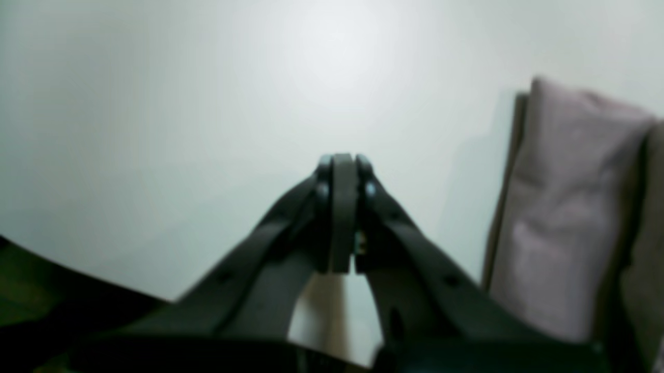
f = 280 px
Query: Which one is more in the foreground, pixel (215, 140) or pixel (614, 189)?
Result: pixel (215, 140)
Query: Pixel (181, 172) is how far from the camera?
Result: 13 centimetres
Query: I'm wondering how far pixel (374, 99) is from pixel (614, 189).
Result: 14 centimetres
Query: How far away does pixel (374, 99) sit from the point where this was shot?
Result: 14 centimetres
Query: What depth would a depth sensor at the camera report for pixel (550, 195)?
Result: 14 centimetres
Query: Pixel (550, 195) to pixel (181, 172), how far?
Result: 18 centimetres
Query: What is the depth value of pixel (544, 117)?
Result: 14 centimetres
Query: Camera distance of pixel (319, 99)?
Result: 13 centimetres
